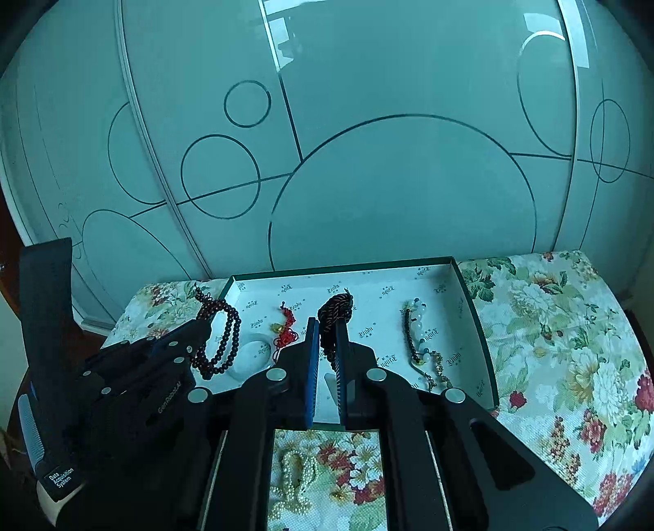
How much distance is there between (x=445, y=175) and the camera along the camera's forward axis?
0.321 meters

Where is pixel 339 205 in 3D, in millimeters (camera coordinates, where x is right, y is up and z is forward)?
(19, 88, 374)

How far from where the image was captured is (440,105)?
0.262 meters

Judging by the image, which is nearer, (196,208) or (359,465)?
(359,465)

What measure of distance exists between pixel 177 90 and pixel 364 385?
1.437 feet

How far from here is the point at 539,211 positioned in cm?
32.1

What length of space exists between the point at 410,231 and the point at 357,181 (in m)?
0.117

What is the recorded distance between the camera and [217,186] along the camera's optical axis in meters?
0.375

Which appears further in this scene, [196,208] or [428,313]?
[196,208]

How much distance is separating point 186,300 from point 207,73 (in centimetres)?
39.1

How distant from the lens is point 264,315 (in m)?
0.348

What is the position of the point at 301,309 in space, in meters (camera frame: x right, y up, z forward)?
(-0.036, -0.063, 0.346)

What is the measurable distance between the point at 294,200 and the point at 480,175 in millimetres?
291

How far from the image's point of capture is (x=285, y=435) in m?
0.208

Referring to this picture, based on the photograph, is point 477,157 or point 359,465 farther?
point 477,157

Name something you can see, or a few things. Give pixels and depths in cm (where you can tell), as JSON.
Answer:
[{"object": "floral cloth", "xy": [572, 347]}, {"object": "tray", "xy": [478, 339], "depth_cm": 22.0}, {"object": "bead chain", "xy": [416, 331]}, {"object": "pearl necklace", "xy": [294, 481]}, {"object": "red knot charm", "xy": [285, 331], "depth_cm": 31.0}, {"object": "white bangle", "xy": [251, 358]}]

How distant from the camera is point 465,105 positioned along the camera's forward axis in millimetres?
253

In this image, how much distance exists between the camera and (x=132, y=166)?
1.164 feet
